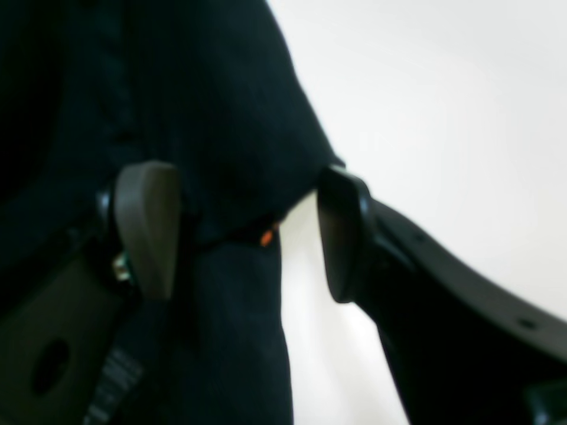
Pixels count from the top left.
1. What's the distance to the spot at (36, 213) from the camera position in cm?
11.3
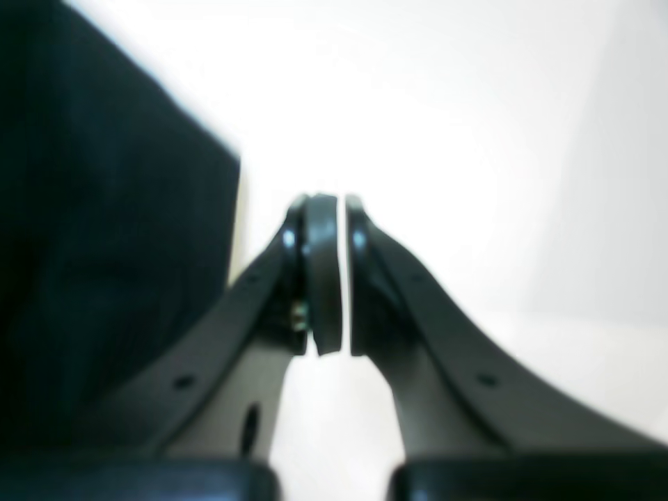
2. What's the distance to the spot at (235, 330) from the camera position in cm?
7.1
